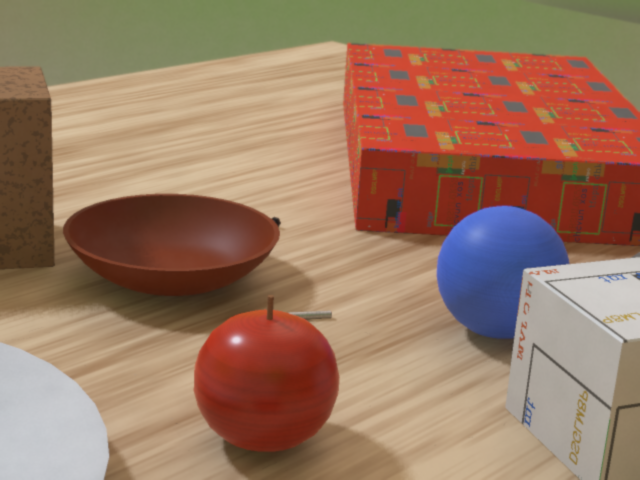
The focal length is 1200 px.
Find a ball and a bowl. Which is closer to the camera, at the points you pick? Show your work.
Ball: pixel (494, 266), depth ≈ 57.6 cm
Bowl: pixel (171, 242), depth ≈ 69.2 cm
Compare the depths: 57.6 < 69.2
Closer to the camera: ball
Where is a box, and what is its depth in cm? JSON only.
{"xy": [489, 142], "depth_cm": 75.5}
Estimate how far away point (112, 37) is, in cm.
449.2
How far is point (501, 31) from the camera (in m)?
5.071
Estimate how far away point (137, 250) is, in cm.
68.1
